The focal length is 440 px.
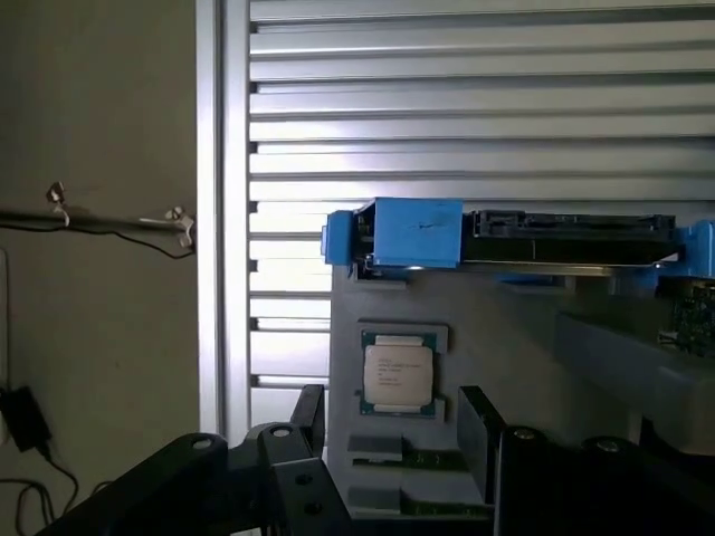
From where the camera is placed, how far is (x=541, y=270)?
0.450 feet

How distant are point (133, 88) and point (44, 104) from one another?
26.6cm

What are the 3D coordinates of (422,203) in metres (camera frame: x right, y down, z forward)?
(0.020, -0.021, 0.131)

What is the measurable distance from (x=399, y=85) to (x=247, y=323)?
0.621 ft

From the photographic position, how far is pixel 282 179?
298 millimetres

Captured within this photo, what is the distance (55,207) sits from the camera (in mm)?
1203

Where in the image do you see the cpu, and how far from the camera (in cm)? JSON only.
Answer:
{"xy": [400, 374], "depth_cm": 27.4}

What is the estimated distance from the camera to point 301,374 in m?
0.30

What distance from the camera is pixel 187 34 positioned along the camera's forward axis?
44.73 inches

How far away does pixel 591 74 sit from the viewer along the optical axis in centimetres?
27.7

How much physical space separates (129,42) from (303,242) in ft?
3.90

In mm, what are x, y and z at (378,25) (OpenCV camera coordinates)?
(14, -163, 287)

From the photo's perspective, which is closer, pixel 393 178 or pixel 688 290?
pixel 688 290

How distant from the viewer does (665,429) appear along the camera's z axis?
153mm

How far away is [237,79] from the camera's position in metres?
0.29

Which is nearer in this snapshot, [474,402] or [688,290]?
[474,402]

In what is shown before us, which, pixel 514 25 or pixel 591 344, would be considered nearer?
pixel 591 344

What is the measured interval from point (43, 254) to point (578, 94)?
1.38 metres
